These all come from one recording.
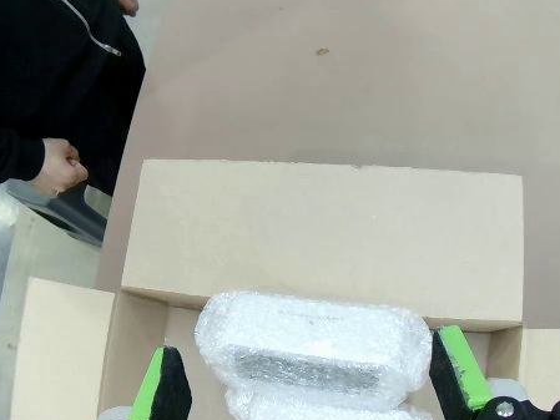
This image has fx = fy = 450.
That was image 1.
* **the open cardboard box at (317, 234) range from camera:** 361 millimeters.
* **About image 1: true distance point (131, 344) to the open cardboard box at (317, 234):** 209 millimeters.
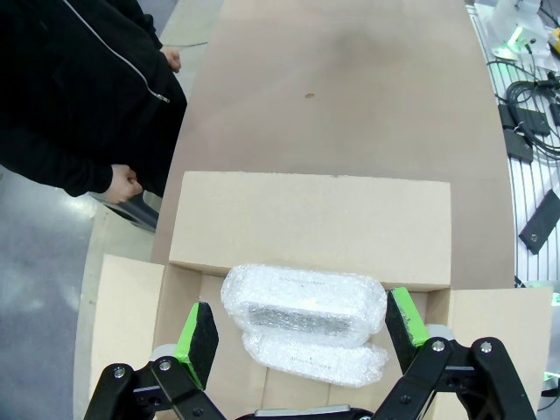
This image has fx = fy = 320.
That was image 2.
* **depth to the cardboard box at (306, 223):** 362 millimeters.
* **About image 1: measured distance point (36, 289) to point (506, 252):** 438 millimeters.
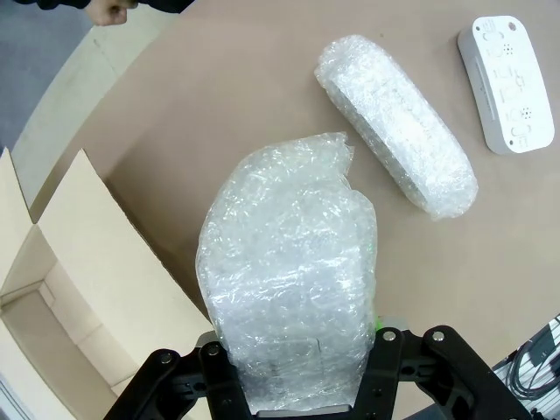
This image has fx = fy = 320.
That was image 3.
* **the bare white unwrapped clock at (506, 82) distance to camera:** 220 millimeters.
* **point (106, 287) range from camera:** 267 millimeters.
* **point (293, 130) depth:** 315 millimeters.
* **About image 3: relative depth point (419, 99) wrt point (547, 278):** -69 millimeters.
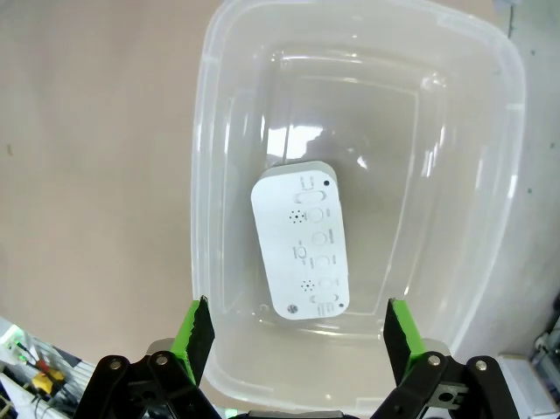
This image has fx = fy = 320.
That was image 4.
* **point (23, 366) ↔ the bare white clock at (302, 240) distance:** 969 millimeters.
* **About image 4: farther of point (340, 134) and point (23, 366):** Point (23, 366).
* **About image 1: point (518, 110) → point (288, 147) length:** 277 millimeters.
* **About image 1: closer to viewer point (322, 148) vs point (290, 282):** Point (290, 282).
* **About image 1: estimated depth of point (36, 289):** 410 millimeters.
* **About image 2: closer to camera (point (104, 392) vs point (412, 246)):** Point (104, 392).
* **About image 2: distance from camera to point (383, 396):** 383 millimeters.
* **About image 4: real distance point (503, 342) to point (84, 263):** 1697 millimeters.
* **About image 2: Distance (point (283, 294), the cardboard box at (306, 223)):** 89 millimeters.
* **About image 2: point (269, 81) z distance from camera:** 560 millimeters.
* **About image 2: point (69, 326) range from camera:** 1538 millimeters.
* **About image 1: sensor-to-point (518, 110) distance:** 472 millimeters.
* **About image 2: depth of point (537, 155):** 553 millimeters.
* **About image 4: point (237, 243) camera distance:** 309 millimeters.
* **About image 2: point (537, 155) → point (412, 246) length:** 533 millimeters.
